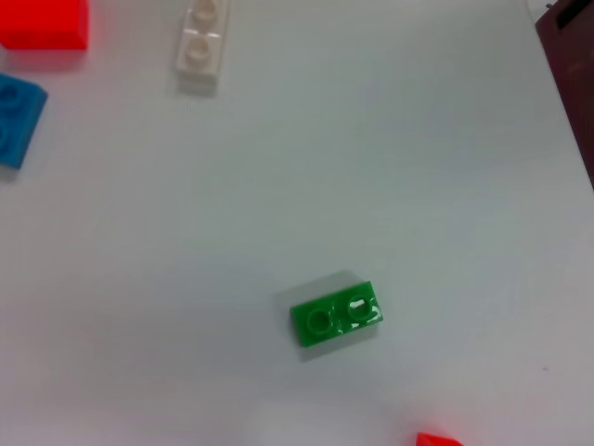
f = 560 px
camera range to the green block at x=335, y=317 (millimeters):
210
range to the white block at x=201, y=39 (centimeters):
22.0
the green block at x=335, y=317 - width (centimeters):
1.6
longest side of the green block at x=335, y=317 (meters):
0.033
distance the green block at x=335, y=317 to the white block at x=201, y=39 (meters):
0.118
